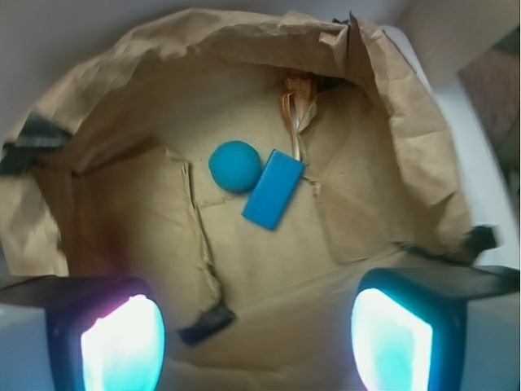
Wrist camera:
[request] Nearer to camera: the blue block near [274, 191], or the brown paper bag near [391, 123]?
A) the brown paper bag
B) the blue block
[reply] A
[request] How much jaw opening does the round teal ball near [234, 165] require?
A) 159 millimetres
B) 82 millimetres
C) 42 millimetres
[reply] C
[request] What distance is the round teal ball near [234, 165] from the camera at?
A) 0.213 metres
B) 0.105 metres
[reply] A
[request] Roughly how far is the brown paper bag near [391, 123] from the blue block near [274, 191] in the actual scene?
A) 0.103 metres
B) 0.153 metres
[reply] A
